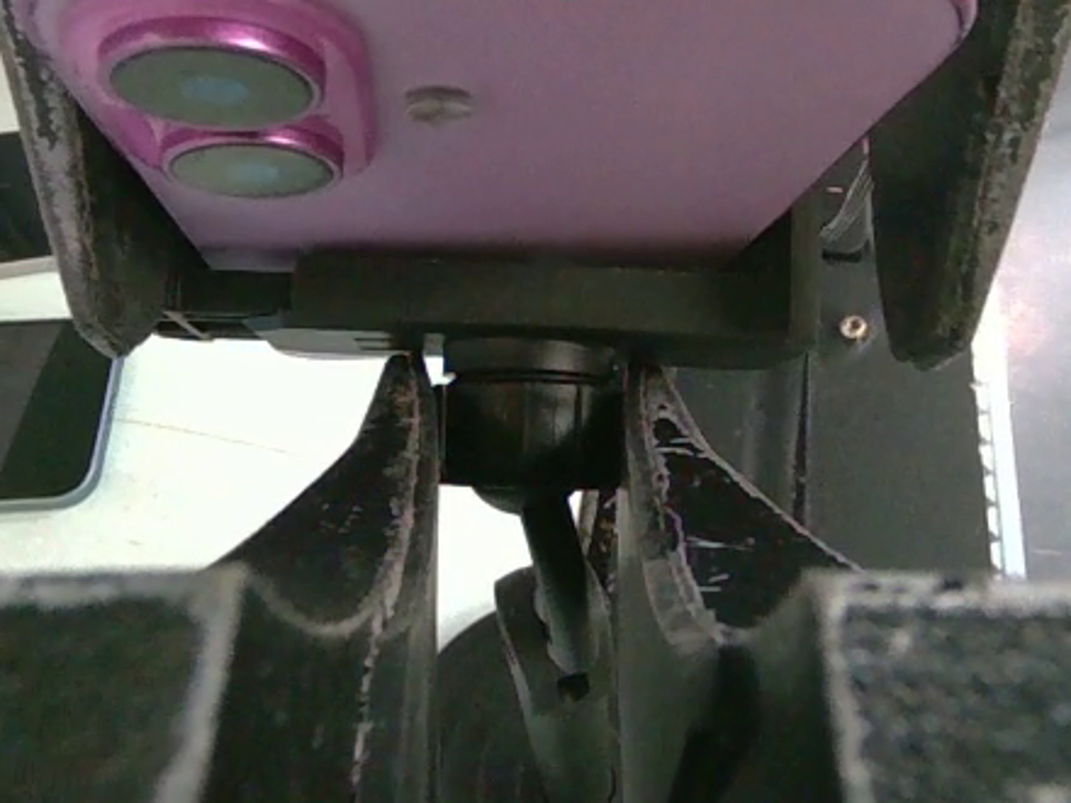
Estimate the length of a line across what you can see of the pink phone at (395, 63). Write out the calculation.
True size ≈ 6.6 cm
Endpoints: (54, 63), (938, 63)
Size in pixels = 938 - 54 = 884 px
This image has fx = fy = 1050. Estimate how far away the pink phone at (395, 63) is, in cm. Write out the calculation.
Distance = focal length · true size / size in pixels = 1050 · 6.6 / 884 = 7.8 cm
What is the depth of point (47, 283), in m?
0.396
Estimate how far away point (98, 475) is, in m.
0.349
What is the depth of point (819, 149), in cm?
9.4
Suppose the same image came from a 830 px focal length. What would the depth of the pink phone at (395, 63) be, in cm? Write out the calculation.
Distance = focal length · true size / size in pixels = 830 · 6.6 / 884 = 6.2 cm
